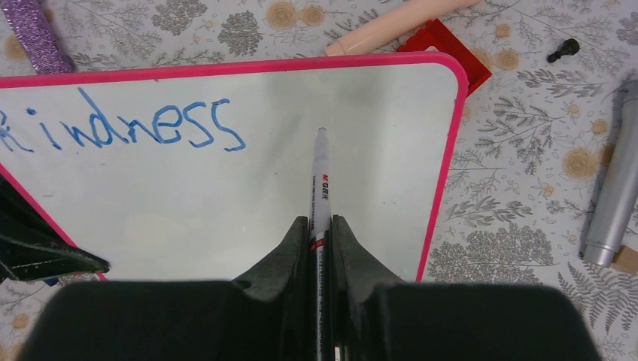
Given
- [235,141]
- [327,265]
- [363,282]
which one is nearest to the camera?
[363,282]

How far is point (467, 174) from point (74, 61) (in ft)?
1.770

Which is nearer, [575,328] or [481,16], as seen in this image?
[575,328]

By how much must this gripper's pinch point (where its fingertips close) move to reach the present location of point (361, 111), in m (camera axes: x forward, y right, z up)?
(0.070, 0.027, 0.067)

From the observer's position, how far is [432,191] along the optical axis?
266 mm

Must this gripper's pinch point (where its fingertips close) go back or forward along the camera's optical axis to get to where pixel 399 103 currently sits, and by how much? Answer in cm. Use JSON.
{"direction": "forward", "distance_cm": 6.6}

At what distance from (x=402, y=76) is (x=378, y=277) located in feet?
0.510

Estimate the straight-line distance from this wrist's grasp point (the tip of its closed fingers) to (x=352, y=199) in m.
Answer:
0.126

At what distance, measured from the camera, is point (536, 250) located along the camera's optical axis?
401 millimetres

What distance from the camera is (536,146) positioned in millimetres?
408

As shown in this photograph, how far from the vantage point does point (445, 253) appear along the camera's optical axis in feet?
1.326

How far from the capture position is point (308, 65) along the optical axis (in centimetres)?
19.8

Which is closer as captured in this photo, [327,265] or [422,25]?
[327,265]

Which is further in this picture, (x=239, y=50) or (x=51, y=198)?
(x=239, y=50)

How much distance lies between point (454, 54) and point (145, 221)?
1.302ft

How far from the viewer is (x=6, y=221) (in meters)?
0.285

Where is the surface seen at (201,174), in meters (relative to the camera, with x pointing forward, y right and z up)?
(0.255, -0.095, 0.008)

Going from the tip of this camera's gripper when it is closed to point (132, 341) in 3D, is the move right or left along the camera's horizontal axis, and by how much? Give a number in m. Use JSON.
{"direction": "left", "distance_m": 0.017}

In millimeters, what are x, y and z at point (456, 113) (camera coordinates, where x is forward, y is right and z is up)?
(220, 91, 48)

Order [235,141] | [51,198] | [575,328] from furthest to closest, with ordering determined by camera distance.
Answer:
[51,198]
[235,141]
[575,328]

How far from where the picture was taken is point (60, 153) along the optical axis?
0.796 ft

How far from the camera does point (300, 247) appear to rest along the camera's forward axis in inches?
4.16

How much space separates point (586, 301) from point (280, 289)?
18.95 inches

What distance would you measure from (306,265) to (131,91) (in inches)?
7.03

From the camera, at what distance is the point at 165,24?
43.3 cm

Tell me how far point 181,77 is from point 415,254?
0.254 metres

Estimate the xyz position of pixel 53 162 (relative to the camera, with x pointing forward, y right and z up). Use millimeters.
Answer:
(248, -207, 17)
